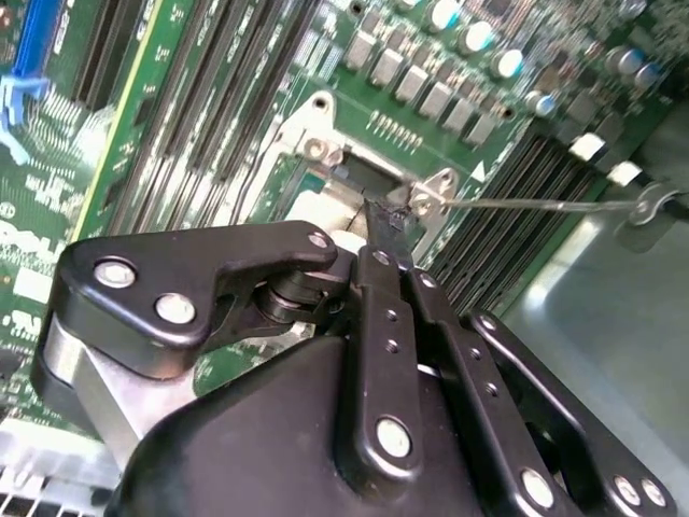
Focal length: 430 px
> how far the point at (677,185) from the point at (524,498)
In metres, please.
0.144 m.
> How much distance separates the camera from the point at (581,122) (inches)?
6.1 in.
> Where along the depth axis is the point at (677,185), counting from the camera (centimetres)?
15.2 cm.
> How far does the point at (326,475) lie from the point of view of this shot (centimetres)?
6.0 cm.
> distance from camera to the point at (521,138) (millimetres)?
161 mm.
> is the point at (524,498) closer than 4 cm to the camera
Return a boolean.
False
